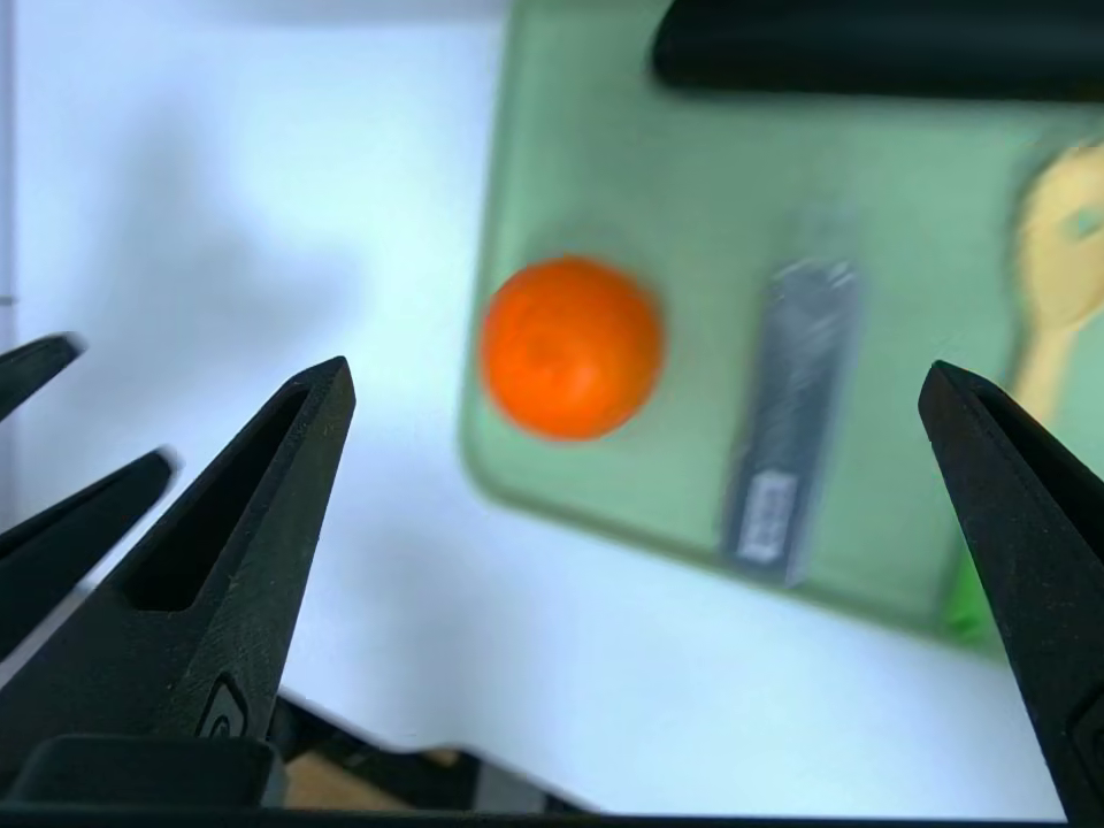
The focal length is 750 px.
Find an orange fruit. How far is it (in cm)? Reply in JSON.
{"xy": [570, 326], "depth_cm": 26.7}
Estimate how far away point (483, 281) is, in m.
0.368
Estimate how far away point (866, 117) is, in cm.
27.8
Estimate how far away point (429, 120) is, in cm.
37.3
